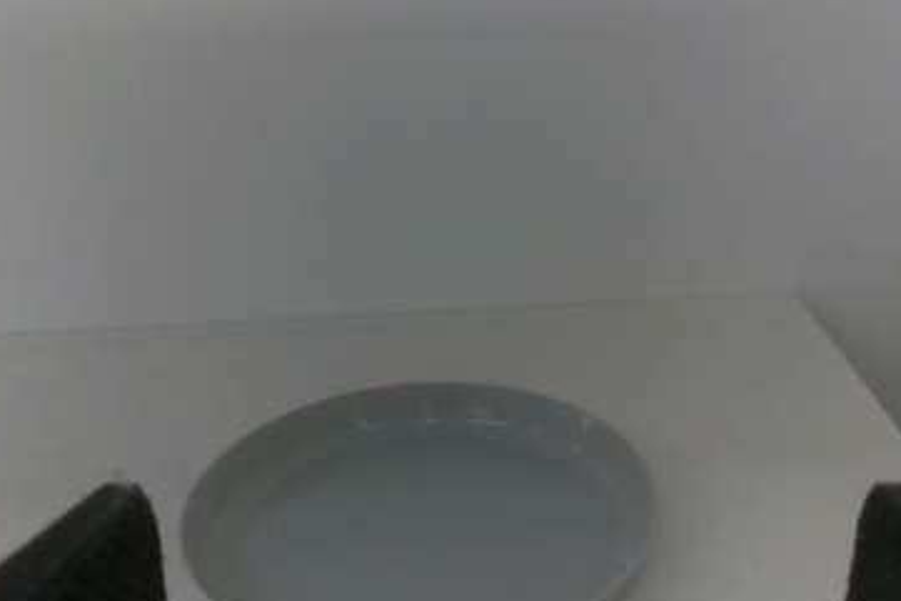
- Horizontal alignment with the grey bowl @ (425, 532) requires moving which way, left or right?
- Left, as far as I can tell.
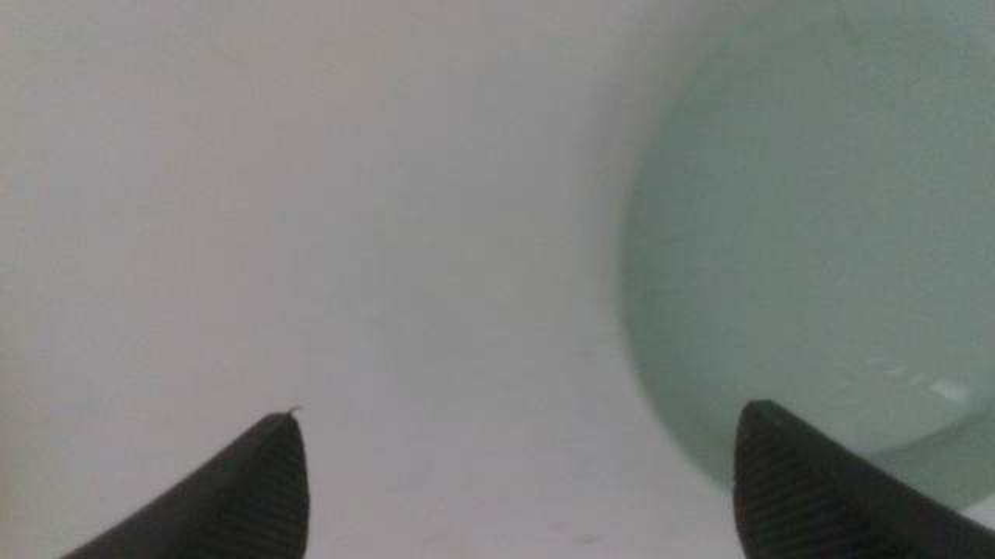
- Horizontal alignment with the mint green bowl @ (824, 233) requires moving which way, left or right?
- Right, as far as I can tell.
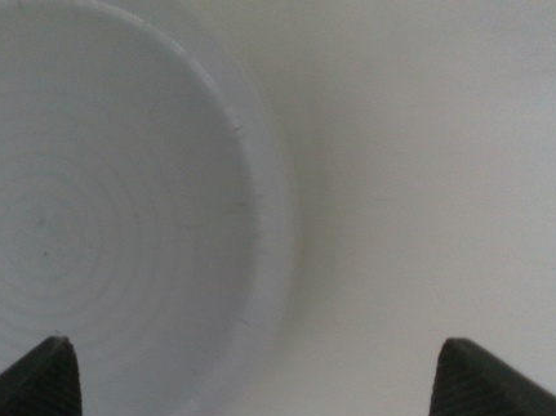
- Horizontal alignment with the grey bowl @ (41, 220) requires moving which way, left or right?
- Left, as far as I can tell.
